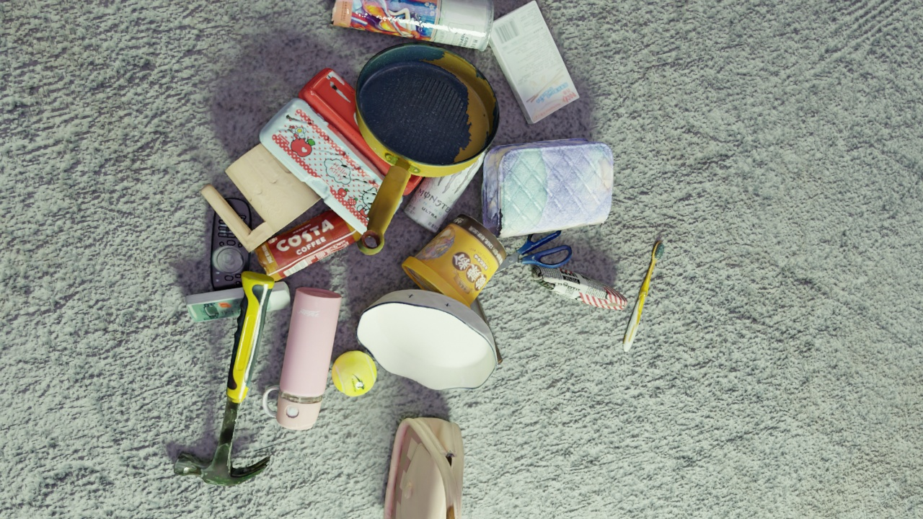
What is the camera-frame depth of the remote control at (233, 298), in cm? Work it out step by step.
Edges: (187, 310), (290, 295)
Actual size across the line of sight ≈ 14.4 cm
Apparent size = sqrt((290 - 187)^2 + (310 - 295)^2) = 104 px
Focal length ≈ 660 px
Depth = focal length * actual size / apparent size = 660 * 14.4 / 104 = 91.4 cm
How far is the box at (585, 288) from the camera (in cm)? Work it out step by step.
Edges: (531, 271), (627, 304)
Actual size across the line of sight ≈ 15.8 cm
Apparent size = sqrt((627 - 531)^2 + (304 - 271)^2) = 102 px
Depth = focal length * actual size / apparent size = 660 * 15.8 / 102 = 102.2 cm
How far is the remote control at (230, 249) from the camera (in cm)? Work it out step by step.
Edges: (232, 197), (228, 288)
Actual size across the line of sight ≈ 12.7 cm
Apparent size = sqrt((232 - 228)^2 + (288 - 197)^2) = 91 px
Depth = focal length * actual size / apparent size = 660 * 12.7 / 91 = 92.1 cm
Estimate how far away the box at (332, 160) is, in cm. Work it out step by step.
Edges: (259, 132), (366, 228)
Actual size across the line of sight ≈ 19.4 cm
Apparent size = sqrt((366 - 259)^2 + (228 - 132)^2) = 144 px
Depth = focal length * actual size / apparent size = 660 * 19.4 / 144 = 88.9 cm
